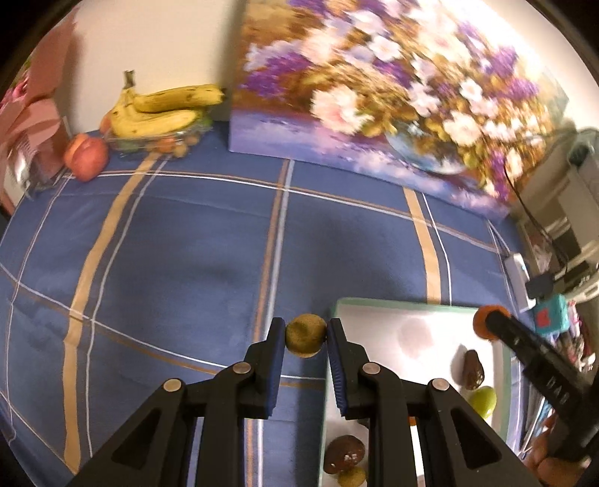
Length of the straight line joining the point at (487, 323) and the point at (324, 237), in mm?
198mm.

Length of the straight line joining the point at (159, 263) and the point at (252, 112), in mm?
235mm.

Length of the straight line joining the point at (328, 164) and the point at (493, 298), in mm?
360mm.

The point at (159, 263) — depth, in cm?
22cm.

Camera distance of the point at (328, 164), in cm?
33cm.

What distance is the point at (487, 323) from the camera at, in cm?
13cm.

